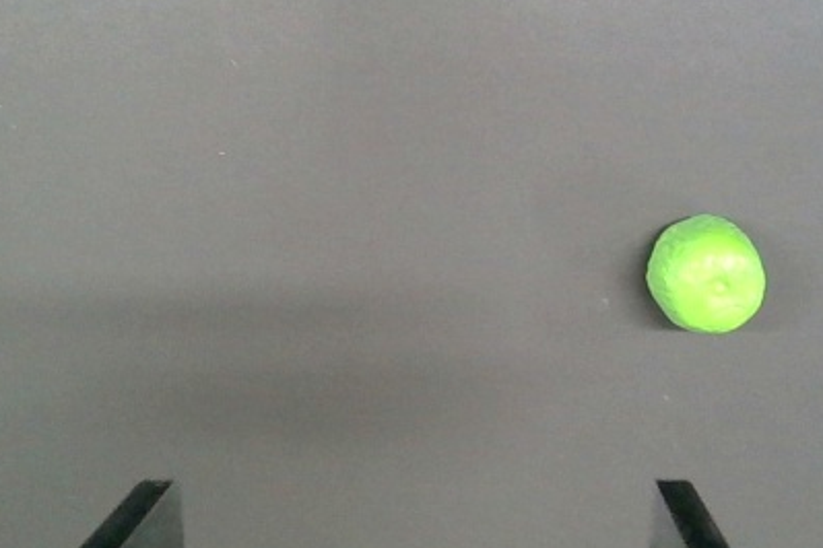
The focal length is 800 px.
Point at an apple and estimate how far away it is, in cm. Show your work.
Pixel: (706, 275)
Edges: (669, 225), (743, 324)
Apparent size = √((743 − 669)² + (324 − 225)²) = 124 px
True size ≈ 8.0 cm
Distance = focal length × true size ÷ apparent size = 800 × 8.0 ÷ 124 = 51.6 cm
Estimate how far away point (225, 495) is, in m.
0.617
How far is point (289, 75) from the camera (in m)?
0.553
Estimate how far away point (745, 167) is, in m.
0.550
